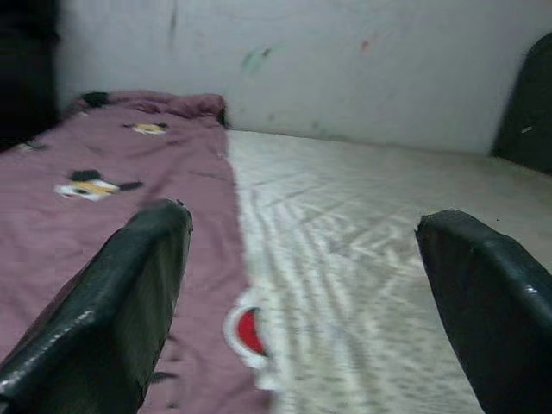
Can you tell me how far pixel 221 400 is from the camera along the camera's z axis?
10.01 inches

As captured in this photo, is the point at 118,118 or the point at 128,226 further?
the point at 118,118

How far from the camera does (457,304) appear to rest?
8.2 centimetres

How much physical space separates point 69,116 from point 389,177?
3.521 feet

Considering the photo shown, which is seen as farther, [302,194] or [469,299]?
[302,194]

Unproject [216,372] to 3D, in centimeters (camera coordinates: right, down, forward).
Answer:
(-4.6, 13.1, 27.4)

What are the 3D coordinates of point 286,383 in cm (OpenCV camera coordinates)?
(1.0, 15.6, 30.5)

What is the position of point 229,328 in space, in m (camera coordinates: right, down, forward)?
(-0.042, 0.113, 0.320)

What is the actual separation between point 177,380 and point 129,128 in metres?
0.873

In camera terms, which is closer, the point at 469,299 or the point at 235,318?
the point at 469,299

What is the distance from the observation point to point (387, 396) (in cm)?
30.5

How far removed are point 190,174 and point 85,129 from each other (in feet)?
1.381

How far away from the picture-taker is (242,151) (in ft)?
3.489

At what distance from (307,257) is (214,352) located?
0.246 meters

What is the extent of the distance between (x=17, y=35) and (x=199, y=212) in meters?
0.774

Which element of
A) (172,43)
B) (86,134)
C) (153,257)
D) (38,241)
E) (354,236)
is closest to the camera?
(153,257)

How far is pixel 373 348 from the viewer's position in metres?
0.355

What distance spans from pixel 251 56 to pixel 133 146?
65.0cm

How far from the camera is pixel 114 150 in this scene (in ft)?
2.665

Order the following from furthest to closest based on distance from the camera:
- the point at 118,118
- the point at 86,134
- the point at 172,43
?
the point at 172,43, the point at 118,118, the point at 86,134

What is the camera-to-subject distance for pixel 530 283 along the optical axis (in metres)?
0.063

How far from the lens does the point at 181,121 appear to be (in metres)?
1.164

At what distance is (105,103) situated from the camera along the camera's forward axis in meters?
1.195
